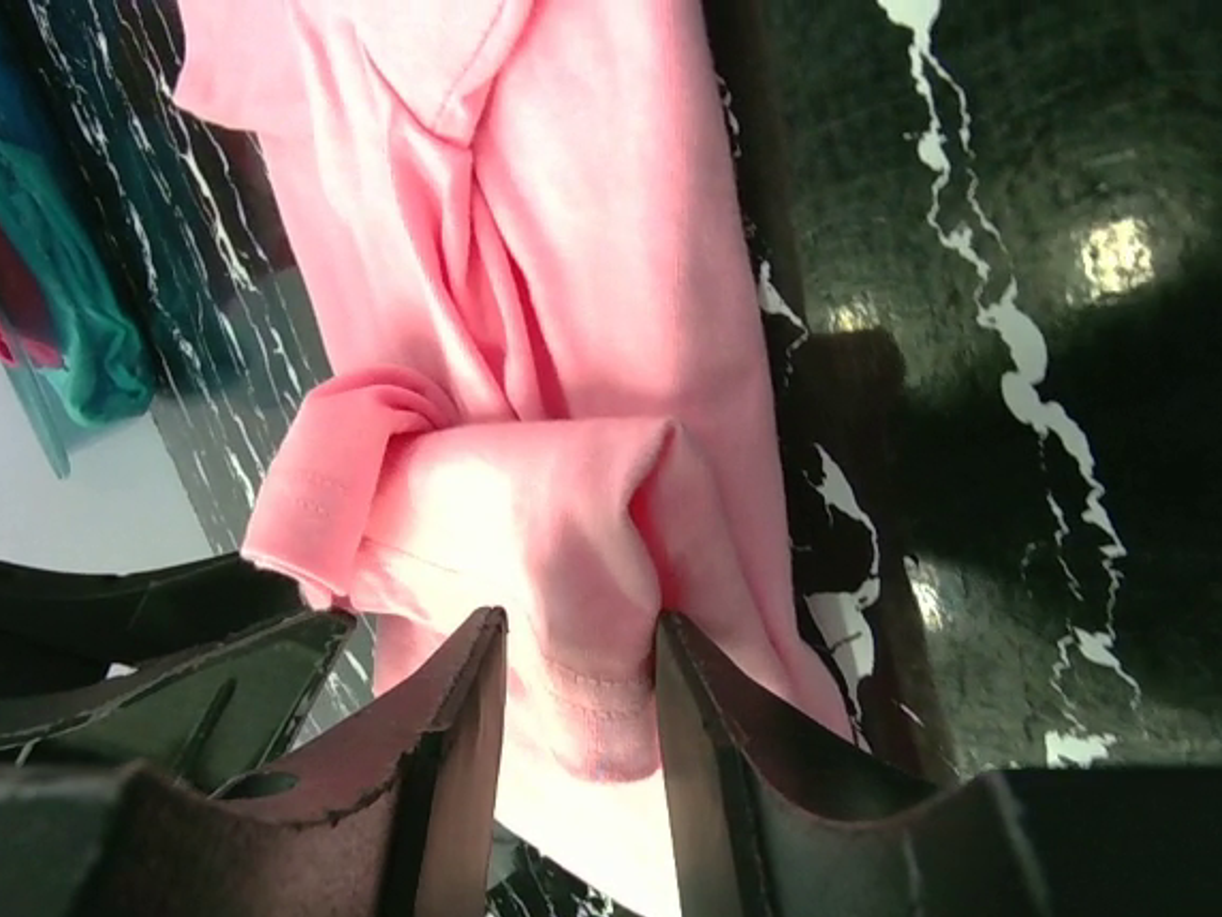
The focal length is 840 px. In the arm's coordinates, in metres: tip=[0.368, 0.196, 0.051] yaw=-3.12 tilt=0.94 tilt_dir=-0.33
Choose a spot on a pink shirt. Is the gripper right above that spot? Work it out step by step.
Pink shirt: at (537, 321)
Going straight down, the gripper lands at: (577, 631)
Error right in the picture: about -0.048 m
Error up in the picture: about 0.037 m
Picture right, in the arm's axes = (cos(yaw), sin(yaw)) = (cos(-3.12), sin(-3.12)) = (-1.000, -0.022)
Picture up, in the arm's axes = (-sin(yaw), cos(yaw)) = (0.022, -1.000)
Move = error right * picture right + error up * picture up = -0.048 * (-1.000, -0.022) + 0.037 * (0.022, -1.000) = (0.049, -0.036) m
Target = tip + move = (0.368, 0.196) + (0.049, -0.036) = (0.417, 0.160) m
Distance to move = sqrt(0.049^2 + (-0.036)^2) = 0.061 m
Lined up (within 0.02 m)? 0.061 >= 0.02, so no
